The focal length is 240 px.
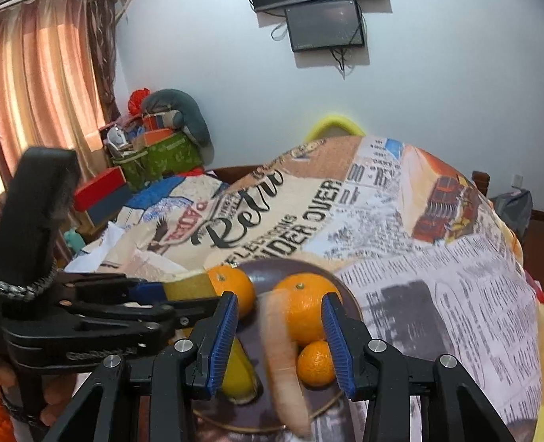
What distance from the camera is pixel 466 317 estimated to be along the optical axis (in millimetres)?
180

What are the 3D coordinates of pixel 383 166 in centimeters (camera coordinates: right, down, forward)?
(24.6, -12.6, 50.1)

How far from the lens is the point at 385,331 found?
192 millimetres

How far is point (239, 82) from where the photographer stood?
1.380 m

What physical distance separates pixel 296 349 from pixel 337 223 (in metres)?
0.251

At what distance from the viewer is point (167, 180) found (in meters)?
1.082

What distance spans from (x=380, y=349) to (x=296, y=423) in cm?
10.6

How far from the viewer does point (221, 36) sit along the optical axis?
1227 millimetres

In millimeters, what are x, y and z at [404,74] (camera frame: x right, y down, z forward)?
(702, -809, 1009)

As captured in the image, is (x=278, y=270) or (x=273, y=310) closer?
(x=273, y=310)

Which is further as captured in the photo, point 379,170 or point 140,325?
point 379,170

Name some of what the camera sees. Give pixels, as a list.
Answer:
- blurred pomelo segment (285,358)

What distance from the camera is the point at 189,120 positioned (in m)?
1.514

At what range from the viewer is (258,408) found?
151 mm

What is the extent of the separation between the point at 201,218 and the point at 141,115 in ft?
5.346

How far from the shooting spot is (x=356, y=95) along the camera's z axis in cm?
119.0

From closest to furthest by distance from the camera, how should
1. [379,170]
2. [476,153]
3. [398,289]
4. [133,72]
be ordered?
[398,289] → [379,170] → [476,153] → [133,72]

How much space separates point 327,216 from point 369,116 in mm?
1101
